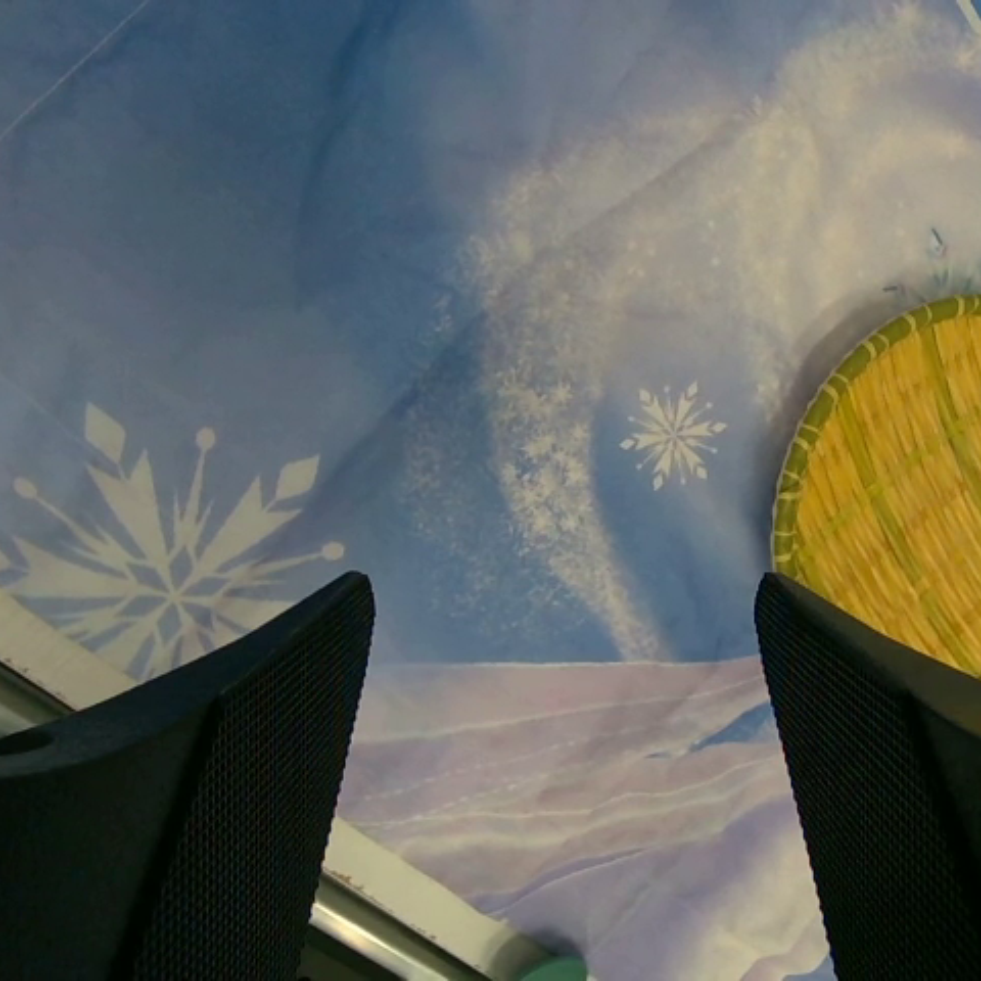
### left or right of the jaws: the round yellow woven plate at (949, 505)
right

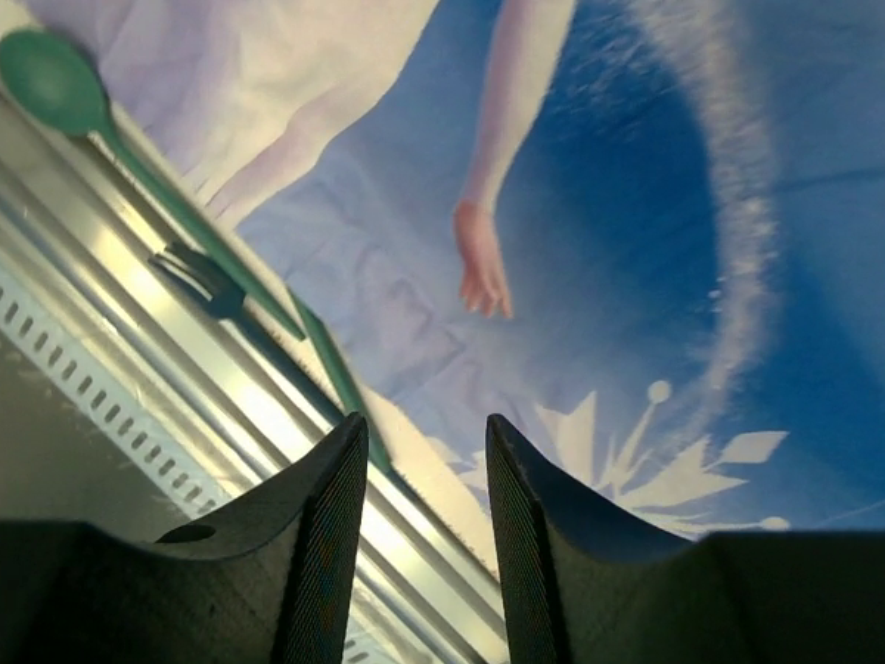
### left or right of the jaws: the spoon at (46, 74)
left

